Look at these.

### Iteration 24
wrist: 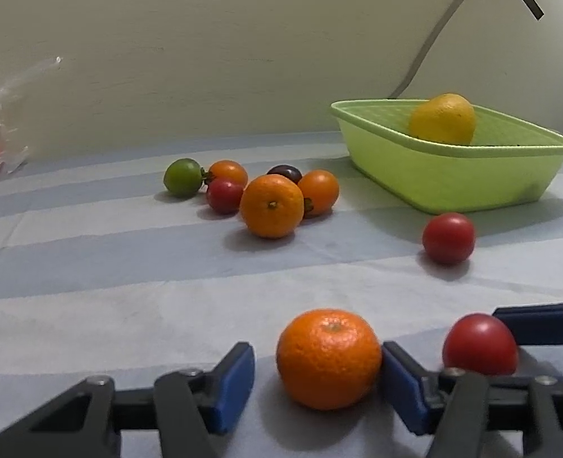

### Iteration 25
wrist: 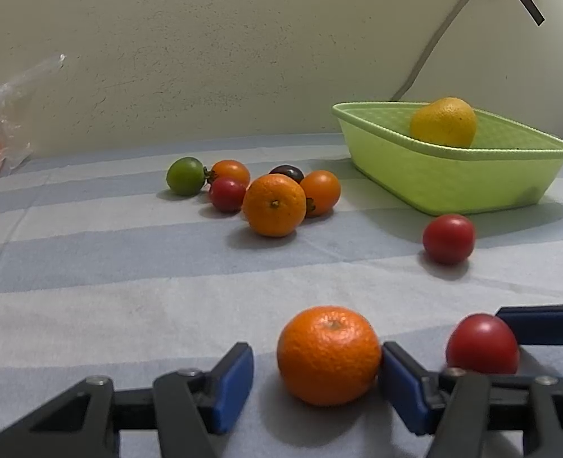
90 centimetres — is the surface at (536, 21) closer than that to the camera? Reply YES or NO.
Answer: YES
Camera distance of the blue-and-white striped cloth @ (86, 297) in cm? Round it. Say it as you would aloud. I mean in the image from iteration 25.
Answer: twenty centimetres
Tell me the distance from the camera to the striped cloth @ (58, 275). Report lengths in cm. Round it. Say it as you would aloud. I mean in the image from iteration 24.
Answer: twenty-two centimetres
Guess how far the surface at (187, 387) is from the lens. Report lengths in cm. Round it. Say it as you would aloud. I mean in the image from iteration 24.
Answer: ten centimetres
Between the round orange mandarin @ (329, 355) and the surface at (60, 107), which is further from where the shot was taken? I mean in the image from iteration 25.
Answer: the surface at (60, 107)
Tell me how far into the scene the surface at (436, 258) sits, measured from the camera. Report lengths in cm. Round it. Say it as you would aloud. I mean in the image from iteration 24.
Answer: twenty-two centimetres
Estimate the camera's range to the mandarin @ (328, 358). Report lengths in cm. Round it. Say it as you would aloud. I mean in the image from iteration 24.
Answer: thirteen centimetres
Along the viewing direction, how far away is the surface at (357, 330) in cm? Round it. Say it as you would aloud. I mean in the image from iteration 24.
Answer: fourteen centimetres
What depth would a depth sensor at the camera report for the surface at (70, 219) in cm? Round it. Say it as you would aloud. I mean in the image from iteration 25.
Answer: twenty-eight centimetres
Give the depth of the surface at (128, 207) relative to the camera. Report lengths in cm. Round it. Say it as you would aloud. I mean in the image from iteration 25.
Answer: thirty centimetres
